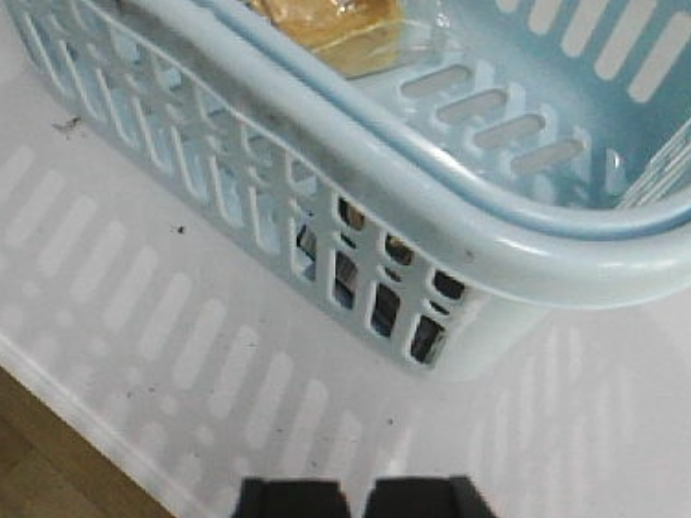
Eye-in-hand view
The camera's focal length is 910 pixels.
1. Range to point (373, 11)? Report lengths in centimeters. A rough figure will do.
Roughly 41 centimeters from the viewpoint.
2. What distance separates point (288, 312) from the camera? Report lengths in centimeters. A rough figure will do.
Point (288, 312) sits about 39 centimeters away.
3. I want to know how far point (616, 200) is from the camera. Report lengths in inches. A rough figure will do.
Looks like 17 inches.
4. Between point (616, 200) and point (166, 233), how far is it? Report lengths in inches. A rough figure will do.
approx 8 inches
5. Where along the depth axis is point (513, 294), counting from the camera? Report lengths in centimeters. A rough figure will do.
It's 21 centimeters away.
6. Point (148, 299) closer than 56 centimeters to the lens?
Yes
